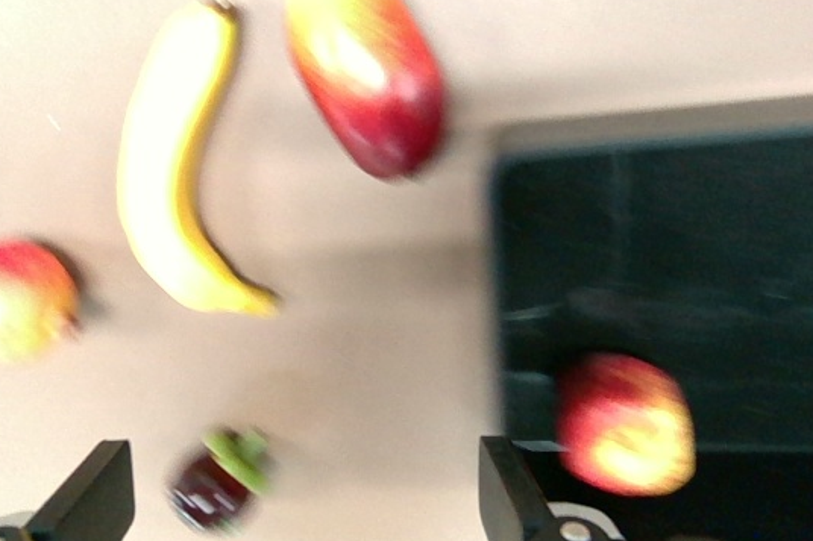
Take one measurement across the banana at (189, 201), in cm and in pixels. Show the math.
Actual size ≈ 17.3 cm
Endpoints: (165, 23), (205, 310)
Apparent size = √((205 - 165)² + (310 - 23)²) = 290 px
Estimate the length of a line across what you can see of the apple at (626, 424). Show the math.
Actual size ≈ 7.5 cm
Endpoints: (626, 355), (626, 494)
Apparent size = 494 - 355 = 139 px
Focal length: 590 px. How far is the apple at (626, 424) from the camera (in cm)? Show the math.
Distance from the camera = focal length × actual size / apparent size = 590 × 7.5 / 139 = 31.8 cm
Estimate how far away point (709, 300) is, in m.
0.34
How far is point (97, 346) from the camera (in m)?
0.43
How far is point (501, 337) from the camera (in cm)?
36.7
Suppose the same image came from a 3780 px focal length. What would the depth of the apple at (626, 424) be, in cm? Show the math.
Distance from the camera = focal length × actual size / apparent size = 3780 × 7.5 / 139 = 204.0 cm
